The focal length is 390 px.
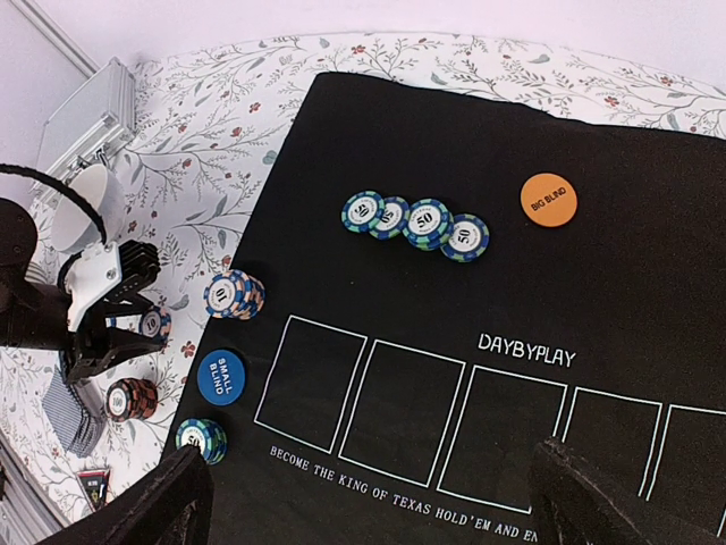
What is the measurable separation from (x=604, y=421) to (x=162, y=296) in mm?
413

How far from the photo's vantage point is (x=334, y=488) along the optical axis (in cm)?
25.8

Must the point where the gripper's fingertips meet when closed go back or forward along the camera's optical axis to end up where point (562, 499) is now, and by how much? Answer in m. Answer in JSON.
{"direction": "back", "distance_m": 0.017}

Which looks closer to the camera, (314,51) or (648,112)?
(648,112)

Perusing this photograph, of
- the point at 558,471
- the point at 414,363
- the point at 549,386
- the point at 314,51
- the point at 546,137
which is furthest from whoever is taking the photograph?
the point at 314,51

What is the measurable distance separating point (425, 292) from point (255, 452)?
18.9cm

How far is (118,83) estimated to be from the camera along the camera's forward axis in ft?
1.625

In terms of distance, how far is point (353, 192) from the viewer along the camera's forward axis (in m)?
0.341

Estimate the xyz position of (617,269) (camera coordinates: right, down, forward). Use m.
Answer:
(0.194, -0.001, 0.254)

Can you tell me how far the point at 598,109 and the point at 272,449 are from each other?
16.81 inches

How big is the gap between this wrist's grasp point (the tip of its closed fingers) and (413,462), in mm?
182

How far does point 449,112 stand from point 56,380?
0.527 m

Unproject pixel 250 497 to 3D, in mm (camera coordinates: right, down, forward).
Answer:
(-94, 186, 270)

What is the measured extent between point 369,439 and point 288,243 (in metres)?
0.181

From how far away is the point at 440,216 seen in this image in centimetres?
29.8

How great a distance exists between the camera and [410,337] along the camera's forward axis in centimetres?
28.5

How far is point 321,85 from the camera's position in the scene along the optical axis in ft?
1.233

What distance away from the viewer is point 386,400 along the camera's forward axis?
10.75 inches

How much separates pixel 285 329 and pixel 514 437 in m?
0.198

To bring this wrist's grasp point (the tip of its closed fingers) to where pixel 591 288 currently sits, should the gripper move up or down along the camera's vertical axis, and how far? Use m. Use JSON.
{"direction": "up", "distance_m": 0.038}

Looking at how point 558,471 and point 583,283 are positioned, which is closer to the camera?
point 558,471

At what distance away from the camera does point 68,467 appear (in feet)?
1.078

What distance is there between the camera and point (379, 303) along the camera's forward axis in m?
0.301

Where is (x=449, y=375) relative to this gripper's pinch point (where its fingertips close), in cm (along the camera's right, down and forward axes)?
(5.9, 2.3, 17.4)

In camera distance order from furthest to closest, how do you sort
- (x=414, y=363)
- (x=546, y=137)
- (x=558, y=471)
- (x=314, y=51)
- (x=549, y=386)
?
1. (x=314, y=51)
2. (x=546, y=137)
3. (x=414, y=363)
4. (x=549, y=386)
5. (x=558, y=471)

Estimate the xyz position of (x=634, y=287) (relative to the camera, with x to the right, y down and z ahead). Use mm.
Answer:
(205, 13, 245)

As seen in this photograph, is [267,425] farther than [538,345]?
Yes
